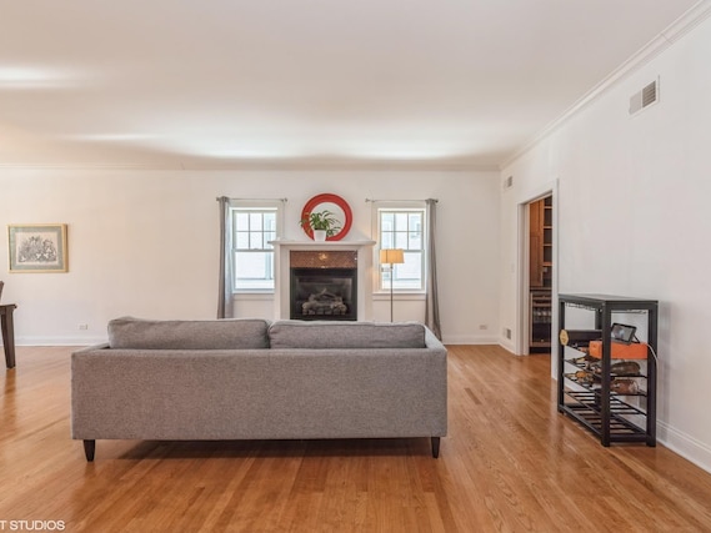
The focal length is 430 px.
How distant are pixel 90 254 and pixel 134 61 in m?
4.22

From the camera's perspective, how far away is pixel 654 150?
2.89 metres

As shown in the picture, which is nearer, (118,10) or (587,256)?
(118,10)

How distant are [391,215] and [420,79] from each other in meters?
3.20

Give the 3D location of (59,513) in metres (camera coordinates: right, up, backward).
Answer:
(-1.38, -1.16, -2.03)

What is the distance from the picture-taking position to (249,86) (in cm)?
361

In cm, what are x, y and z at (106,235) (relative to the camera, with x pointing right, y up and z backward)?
(-370, 47, -647)

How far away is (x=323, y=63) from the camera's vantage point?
3.19 m

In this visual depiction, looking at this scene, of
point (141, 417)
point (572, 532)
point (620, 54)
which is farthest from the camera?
point (620, 54)

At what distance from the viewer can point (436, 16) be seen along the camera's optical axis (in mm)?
2564

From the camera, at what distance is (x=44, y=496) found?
219cm

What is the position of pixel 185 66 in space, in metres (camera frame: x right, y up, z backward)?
(-1.28, 1.51, -3.27)

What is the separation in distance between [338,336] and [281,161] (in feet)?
13.7

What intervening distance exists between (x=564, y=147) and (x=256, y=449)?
3.92 meters

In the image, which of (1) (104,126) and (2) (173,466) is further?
(1) (104,126)

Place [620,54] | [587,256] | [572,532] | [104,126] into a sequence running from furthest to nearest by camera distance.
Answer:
[104,126]
[587,256]
[620,54]
[572,532]

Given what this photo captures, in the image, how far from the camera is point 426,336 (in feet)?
8.98

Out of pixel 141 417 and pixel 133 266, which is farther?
pixel 133 266

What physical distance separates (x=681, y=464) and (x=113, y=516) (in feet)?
10.1

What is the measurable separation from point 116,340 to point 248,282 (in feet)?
13.2

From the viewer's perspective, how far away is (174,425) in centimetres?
248

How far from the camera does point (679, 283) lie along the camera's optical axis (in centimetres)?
264

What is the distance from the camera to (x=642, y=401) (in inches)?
118
